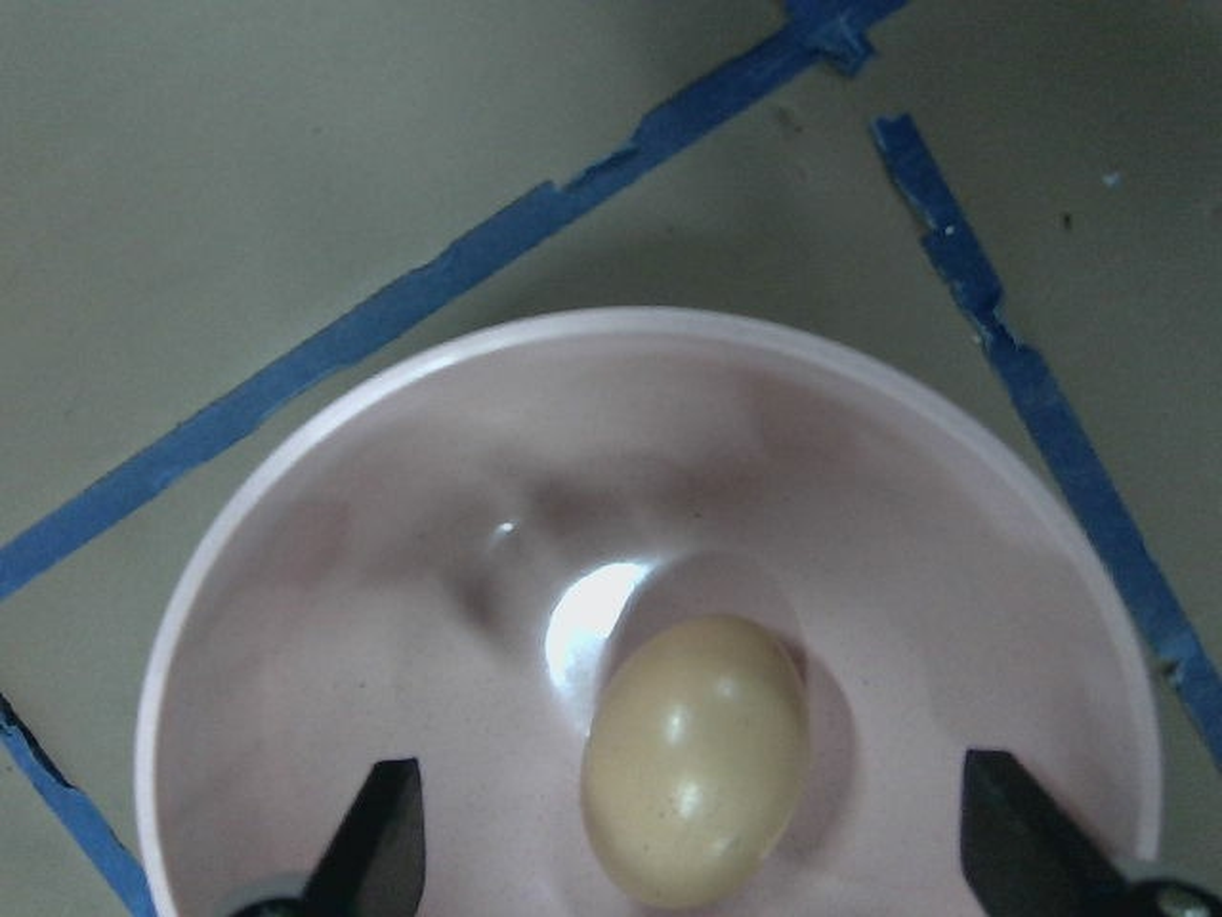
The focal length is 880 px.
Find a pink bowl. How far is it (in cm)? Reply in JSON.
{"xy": [382, 572], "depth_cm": 17.1}
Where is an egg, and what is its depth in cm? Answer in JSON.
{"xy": [694, 753], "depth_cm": 15.8}
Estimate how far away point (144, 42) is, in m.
0.176
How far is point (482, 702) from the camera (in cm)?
19.0
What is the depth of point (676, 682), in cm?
16.3
